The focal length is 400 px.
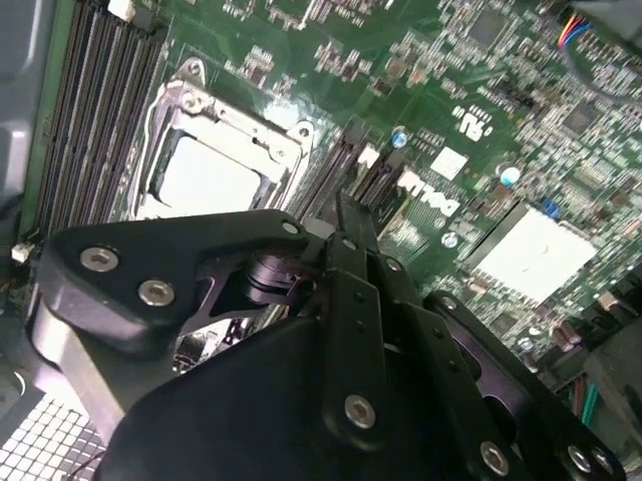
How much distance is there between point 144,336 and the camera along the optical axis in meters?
0.07

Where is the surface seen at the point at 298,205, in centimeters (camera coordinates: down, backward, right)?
(-1.6, -20.4, -1.1)

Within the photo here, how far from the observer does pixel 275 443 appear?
0.198 feet

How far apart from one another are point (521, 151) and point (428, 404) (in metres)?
0.14

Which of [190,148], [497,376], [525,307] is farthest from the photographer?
[525,307]

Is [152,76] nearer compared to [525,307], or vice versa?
[152,76]

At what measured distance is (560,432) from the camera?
8.9 centimetres

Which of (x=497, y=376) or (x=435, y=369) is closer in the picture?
(x=435, y=369)

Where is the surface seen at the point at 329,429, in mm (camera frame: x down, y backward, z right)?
(29, -60, 2)

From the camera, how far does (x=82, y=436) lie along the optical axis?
0.768 ft

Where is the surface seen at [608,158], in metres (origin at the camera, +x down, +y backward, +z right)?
(-0.036, -0.181, 0.133)

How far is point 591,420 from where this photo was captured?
210 mm

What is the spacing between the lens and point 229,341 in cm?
25.5

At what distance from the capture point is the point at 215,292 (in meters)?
0.10

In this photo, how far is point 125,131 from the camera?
0.634 ft

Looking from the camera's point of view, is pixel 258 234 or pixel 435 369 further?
pixel 258 234

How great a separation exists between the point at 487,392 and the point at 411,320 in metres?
0.03

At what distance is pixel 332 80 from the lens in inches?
6.88

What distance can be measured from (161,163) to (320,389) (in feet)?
0.54

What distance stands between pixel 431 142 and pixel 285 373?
14.3 cm

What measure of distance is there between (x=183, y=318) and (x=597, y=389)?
8.43 inches

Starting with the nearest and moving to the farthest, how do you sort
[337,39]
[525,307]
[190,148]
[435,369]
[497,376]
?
1. [435,369]
2. [497,376]
3. [337,39]
4. [190,148]
5. [525,307]

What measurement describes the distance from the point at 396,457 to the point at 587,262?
193 mm
